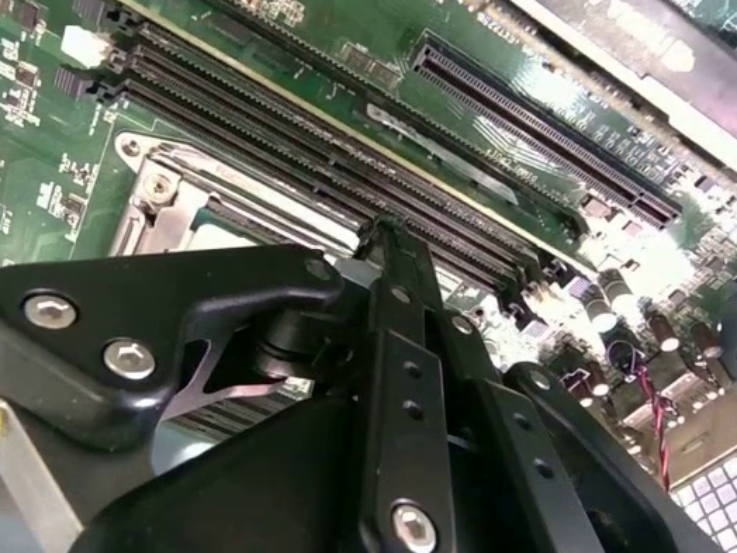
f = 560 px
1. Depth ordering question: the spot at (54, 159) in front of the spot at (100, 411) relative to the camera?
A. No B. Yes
A.
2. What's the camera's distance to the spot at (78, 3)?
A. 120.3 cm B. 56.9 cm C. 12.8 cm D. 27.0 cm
C.
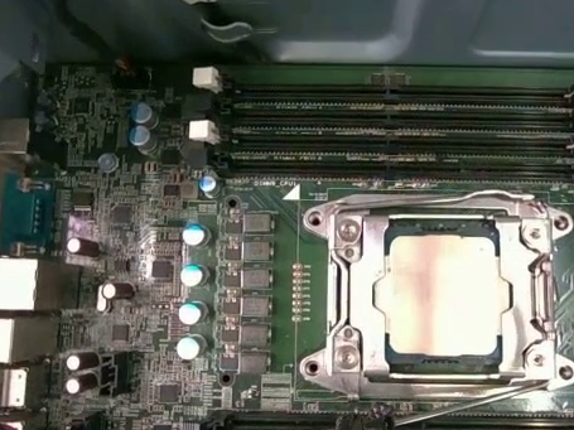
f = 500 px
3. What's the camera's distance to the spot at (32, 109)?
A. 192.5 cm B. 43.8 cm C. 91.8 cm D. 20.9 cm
D.
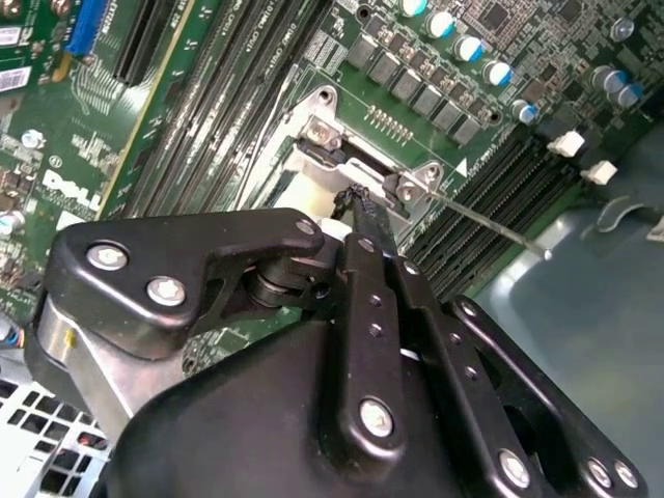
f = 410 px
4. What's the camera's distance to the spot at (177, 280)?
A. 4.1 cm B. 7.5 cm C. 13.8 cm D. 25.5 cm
B.
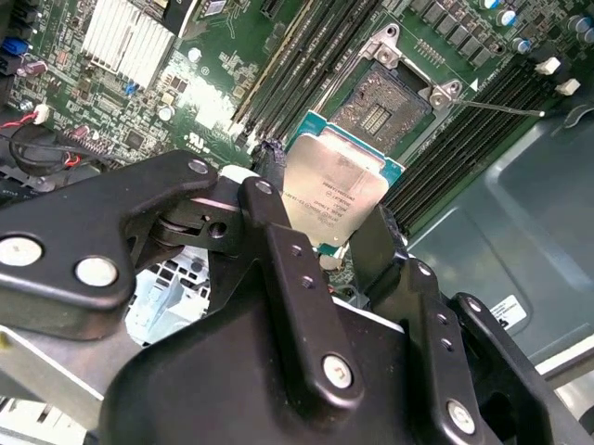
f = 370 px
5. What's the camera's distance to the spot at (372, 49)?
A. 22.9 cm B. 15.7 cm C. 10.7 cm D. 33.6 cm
A.
